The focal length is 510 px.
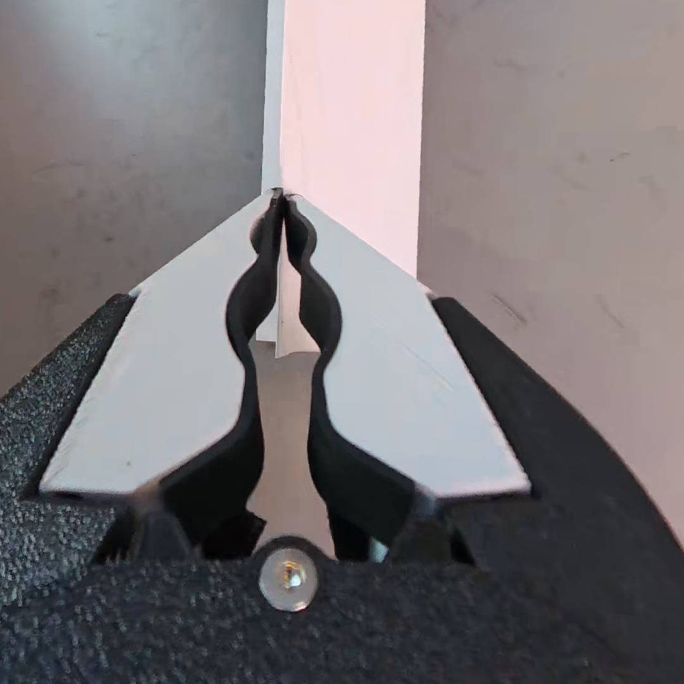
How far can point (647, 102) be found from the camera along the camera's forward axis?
16.0 cm

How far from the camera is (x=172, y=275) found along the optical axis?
0.10m

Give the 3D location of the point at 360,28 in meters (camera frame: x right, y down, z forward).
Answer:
(0.005, -0.103, 0.150)

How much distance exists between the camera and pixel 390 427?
0.08 metres

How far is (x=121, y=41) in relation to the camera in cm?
20.7

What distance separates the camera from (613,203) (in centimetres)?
16.4

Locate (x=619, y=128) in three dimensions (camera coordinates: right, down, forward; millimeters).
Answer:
(87, -70, 162)

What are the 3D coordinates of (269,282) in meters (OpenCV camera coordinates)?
(-0.017, -0.015, 0.110)

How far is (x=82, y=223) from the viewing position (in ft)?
0.71

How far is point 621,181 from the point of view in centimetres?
16.3

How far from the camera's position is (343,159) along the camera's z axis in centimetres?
15.3

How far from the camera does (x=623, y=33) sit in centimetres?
16.0
